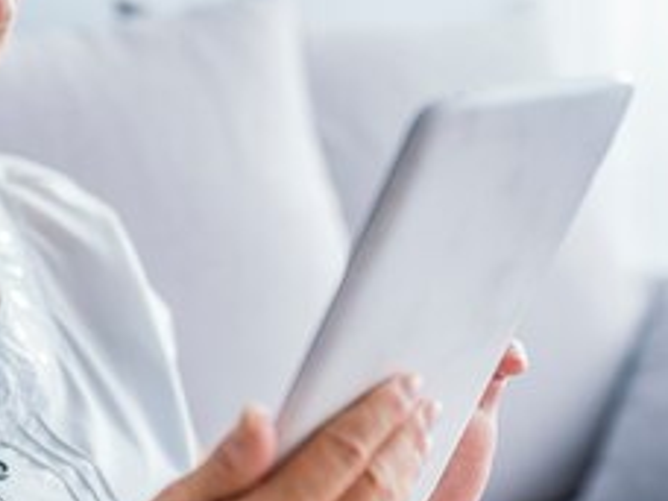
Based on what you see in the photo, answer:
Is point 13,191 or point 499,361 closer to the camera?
point 499,361

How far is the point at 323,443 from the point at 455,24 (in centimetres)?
149

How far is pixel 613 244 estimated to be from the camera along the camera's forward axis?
2.46 meters

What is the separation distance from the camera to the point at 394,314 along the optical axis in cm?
106

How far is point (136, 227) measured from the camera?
1961 mm

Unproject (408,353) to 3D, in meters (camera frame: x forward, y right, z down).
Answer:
(1.09, 0.04, 0.05)

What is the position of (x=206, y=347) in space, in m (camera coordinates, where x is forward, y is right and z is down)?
(1.97, -0.11, 0.08)

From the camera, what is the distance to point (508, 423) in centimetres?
224

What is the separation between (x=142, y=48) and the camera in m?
2.07

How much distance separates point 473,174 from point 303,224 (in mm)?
1057

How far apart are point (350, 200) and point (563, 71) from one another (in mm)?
657

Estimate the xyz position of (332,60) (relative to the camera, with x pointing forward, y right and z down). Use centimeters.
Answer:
(236, 0, -20)

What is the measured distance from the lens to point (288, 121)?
2.17 metres

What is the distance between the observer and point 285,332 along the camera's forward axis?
204 cm

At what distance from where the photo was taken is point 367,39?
2411 mm

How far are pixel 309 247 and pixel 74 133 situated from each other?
0.27 m

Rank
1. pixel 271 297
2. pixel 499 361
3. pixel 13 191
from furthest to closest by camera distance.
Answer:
pixel 271 297 > pixel 13 191 > pixel 499 361

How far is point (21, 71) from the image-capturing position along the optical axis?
195cm

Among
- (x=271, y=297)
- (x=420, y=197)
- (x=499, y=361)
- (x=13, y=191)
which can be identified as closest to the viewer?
(x=420, y=197)

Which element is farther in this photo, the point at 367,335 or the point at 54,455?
the point at 54,455

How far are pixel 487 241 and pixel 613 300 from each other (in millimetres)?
1302

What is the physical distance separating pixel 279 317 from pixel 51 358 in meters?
0.54

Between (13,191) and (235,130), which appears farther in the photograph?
(235,130)
